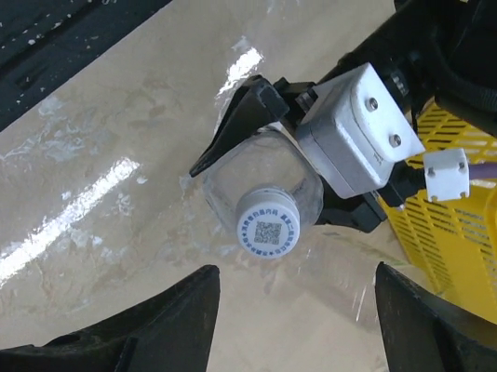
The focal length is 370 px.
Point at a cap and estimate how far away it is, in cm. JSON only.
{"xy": [268, 218], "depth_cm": 16.8}
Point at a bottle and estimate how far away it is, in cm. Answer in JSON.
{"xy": [261, 190], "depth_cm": 17.5}
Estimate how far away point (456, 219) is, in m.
0.422
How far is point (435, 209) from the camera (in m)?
0.447
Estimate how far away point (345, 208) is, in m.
0.238
